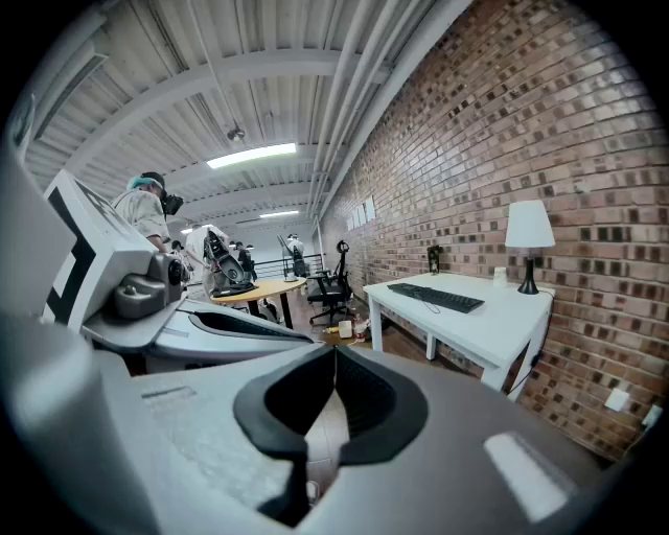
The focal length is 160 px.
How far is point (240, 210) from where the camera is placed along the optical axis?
4.452 metres

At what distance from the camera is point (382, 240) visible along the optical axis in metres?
1.849

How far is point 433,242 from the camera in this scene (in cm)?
107.9

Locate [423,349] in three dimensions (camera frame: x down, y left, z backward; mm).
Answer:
(819, -840, -1287)

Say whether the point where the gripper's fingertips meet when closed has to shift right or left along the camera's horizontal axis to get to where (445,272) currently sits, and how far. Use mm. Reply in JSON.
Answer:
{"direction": "right", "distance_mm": 791}

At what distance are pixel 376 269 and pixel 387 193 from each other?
96.6 centimetres

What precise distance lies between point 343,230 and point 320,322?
1.958 meters

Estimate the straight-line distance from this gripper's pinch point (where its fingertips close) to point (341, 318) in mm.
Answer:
2311

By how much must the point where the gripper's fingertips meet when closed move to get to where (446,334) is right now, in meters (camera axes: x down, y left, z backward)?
(0.147, -0.318, -0.262)

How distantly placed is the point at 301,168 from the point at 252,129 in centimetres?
155.8

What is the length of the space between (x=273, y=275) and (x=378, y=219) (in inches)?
145.66

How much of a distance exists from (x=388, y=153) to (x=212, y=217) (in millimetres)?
5456

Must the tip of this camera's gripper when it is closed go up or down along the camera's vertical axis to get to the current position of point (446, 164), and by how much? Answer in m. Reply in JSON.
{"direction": "up", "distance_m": 0.703}

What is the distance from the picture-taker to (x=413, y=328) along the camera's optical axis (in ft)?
4.763

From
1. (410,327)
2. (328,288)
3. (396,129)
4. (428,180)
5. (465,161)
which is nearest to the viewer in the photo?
(465,161)

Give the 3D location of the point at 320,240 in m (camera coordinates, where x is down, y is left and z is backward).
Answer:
(-0.700, 0.467, -4.749)

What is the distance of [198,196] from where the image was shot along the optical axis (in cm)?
326.0

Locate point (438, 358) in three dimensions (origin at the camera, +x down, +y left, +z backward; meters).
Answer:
(0.815, -0.878, -1.092)

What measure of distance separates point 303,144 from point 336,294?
8.737 ft

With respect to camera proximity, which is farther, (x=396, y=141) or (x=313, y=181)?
(x=313, y=181)

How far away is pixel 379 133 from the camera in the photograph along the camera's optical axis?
142.2 centimetres

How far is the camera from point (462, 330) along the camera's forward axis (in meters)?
0.345

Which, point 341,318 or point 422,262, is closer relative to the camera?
point 422,262

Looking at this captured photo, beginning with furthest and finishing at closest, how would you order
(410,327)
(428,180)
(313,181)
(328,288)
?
(313,181)
(328,288)
(410,327)
(428,180)

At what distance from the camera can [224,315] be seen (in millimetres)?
109

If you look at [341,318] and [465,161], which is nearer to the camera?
[465,161]

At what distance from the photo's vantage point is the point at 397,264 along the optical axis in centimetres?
159.7
